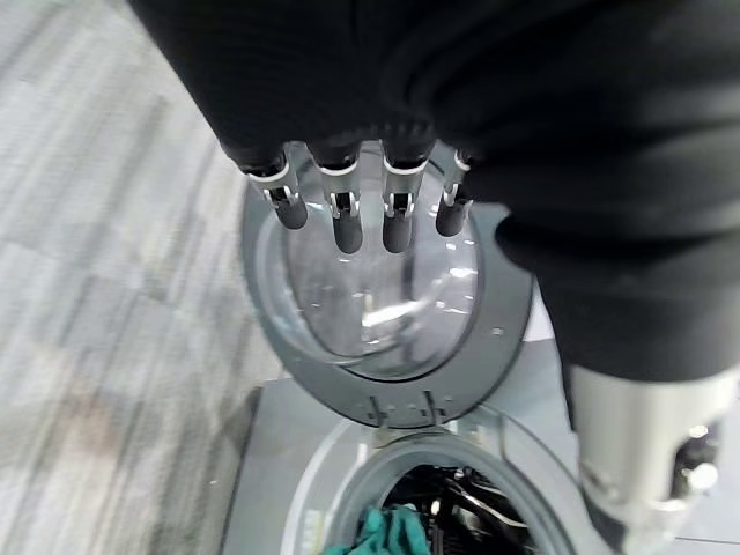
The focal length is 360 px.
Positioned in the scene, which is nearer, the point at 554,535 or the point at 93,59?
the point at 554,535

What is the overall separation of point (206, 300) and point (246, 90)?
700 mm

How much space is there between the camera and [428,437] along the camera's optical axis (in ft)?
1.568

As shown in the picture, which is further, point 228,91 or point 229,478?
point 229,478

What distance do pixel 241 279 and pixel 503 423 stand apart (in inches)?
23.03

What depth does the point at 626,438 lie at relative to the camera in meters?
0.072

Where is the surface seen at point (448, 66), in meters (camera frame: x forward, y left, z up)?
(0.054, -0.010, 0.035)

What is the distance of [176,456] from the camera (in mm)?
596

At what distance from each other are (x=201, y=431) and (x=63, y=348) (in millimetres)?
246

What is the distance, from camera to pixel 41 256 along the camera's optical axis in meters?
0.515

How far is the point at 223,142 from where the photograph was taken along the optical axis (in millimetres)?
87

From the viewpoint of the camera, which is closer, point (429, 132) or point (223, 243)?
point (429, 132)

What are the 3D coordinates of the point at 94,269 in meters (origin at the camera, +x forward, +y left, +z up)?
(0.563, 0.442, 0.045)

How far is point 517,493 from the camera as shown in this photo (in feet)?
1.296

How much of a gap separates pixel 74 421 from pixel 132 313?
172mm

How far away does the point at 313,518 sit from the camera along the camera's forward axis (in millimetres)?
529

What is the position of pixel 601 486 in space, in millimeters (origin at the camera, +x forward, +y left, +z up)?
(83, -51, -43)

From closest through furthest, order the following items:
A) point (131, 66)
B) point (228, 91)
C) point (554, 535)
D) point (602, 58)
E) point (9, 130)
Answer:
point (602, 58)
point (228, 91)
point (554, 535)
point (9, 130)
point (131, 66)

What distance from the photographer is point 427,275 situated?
41.5cm

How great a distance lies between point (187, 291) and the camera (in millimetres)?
671

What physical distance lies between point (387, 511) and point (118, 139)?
761mm

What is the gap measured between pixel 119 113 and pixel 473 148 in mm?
815

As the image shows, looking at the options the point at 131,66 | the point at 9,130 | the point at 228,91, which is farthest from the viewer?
the point at 131,66
